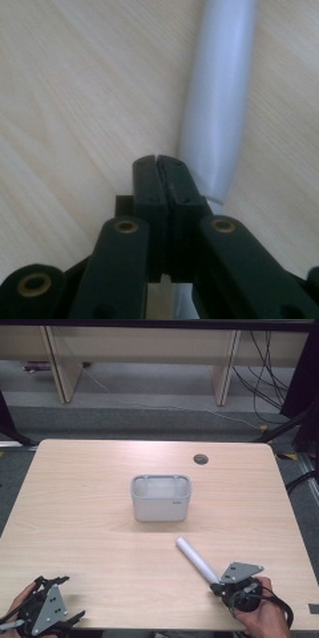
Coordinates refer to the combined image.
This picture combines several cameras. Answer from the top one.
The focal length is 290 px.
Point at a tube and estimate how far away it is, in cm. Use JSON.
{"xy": [217, 93], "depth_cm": 12.8}
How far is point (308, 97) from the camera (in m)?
0.142
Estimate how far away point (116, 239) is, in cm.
6.5
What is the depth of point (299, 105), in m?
0.141
